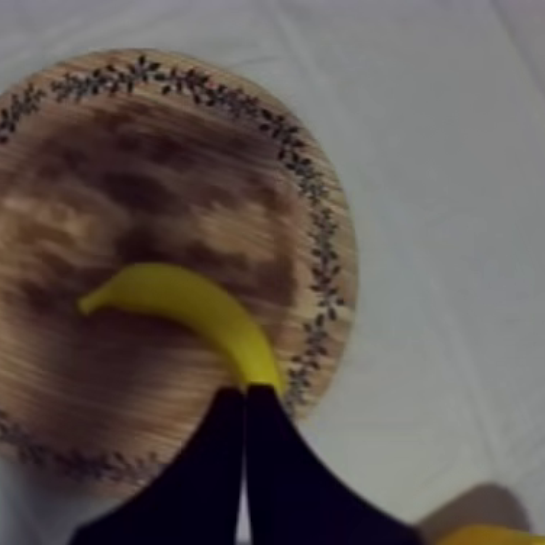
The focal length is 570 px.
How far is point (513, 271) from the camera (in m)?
0.431
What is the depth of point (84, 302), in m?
0.342
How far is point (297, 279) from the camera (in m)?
0.381
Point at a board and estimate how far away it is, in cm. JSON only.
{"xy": [39, 247], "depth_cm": 34.7}
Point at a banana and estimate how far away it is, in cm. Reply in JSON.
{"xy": [190, 308], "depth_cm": 33.8}
